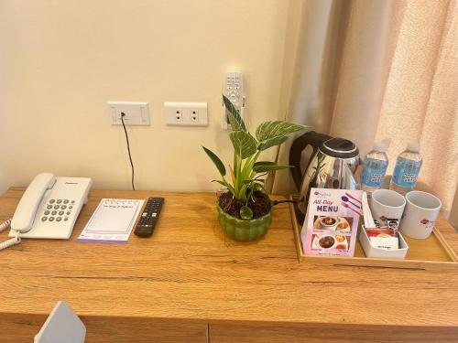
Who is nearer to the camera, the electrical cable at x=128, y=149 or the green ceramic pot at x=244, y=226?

the green ceramic pot

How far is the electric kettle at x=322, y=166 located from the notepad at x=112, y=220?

55.4 centimetres

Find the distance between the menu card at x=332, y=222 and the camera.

104.0 centimetres

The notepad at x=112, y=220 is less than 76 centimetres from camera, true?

no

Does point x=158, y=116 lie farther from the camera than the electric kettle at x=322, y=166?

yes

